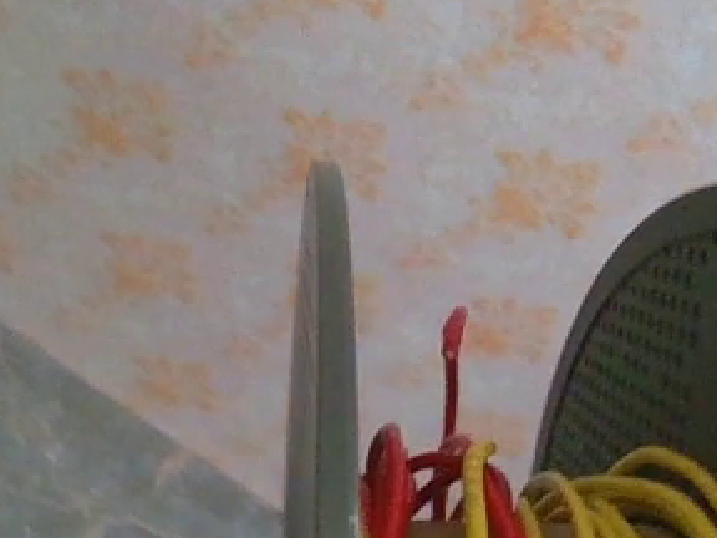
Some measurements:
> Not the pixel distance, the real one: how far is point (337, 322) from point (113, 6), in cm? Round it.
Close to 34cm.
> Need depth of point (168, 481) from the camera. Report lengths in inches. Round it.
Roughly 23in from the viewpoint.
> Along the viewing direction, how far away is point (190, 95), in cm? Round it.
Looks like 42cm.
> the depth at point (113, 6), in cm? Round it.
That's 40cm.
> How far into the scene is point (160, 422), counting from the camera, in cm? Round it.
The camera is 59cm from point (160, 422).
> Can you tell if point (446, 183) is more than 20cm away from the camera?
Yes
